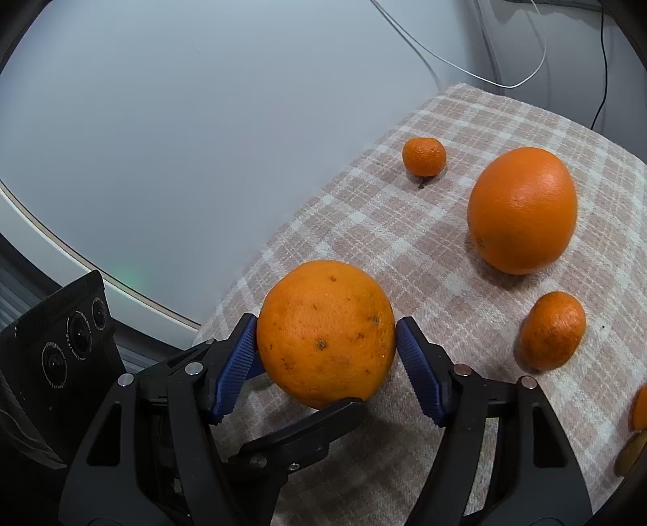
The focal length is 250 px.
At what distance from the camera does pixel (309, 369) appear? About 9.1 cm
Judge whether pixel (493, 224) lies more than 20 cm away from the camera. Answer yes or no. No
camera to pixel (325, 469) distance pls About 10.7 cm
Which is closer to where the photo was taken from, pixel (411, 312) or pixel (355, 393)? Pixel (355, 393)
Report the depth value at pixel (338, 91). About 20.7 cm
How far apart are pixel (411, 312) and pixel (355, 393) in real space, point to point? About 6.5 cm
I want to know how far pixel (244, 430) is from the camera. About 14.7 cm
